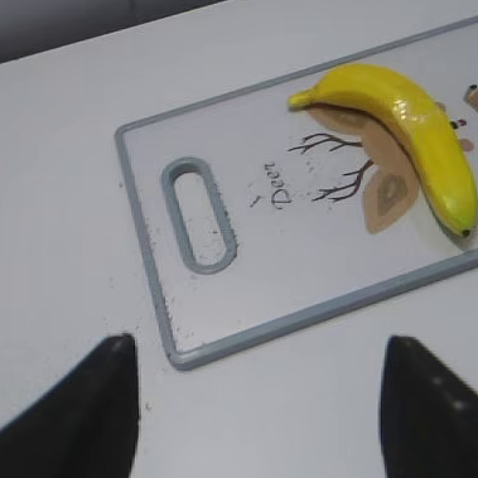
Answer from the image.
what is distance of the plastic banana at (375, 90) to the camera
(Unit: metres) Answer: 0.473 m
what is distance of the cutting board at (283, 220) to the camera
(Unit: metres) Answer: 0.452 m
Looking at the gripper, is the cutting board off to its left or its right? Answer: Right
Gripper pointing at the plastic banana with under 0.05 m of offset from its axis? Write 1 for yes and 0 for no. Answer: 0
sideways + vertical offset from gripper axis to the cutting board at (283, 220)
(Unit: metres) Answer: Right: 0.021 m; down: 0.087 m
